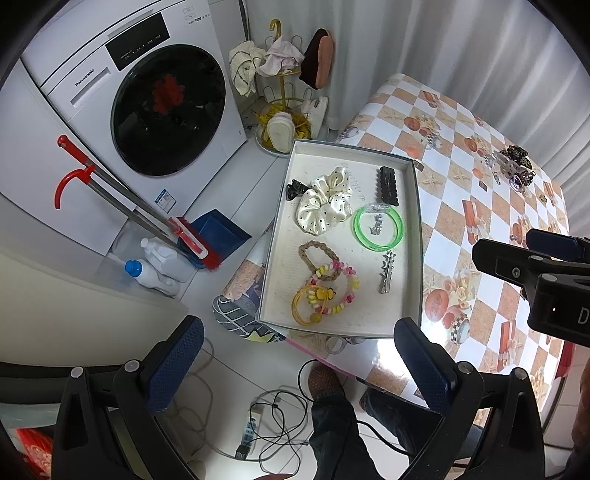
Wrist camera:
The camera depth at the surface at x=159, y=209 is 0.79 metres.
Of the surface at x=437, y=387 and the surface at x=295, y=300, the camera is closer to the surface at x=437, y=387.
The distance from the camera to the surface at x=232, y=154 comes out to 1.05 metres.
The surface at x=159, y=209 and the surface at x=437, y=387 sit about 0.98 metres from each other.
